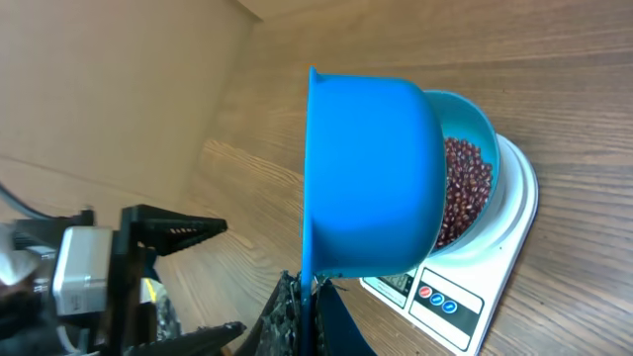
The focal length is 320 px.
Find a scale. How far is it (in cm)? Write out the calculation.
Pixel: (442, 297)
Endpoints: (412, 323), (537, 190)
Size in pixels = √((537 - 412)² + (323 - 190)²) = 183 px
Actual size ≈ 18.5 cm
Depth = focal length · actual size / size in pixels = 320 · 18.5 / 183 = 32.3 cm
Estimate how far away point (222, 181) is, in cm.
80.6
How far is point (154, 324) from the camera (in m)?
0.269
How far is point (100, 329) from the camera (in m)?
0.219
